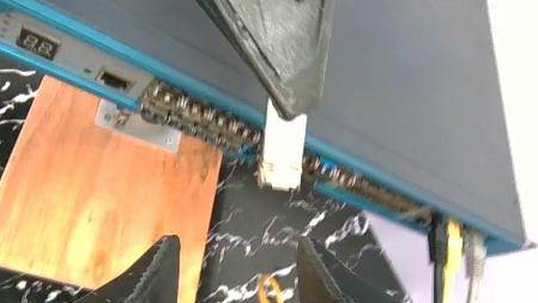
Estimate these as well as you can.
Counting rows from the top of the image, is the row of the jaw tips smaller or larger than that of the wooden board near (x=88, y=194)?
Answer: The row number is larger for the jaw tips.
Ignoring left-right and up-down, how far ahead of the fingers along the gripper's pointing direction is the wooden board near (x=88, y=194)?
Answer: 22.9 centimeters from the fingertips.
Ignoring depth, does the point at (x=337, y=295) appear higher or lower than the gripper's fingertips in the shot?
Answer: The point at (x=337, y=295) is lower in the shot.
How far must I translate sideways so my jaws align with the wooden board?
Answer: My estimate is 15.9 centimeters left.
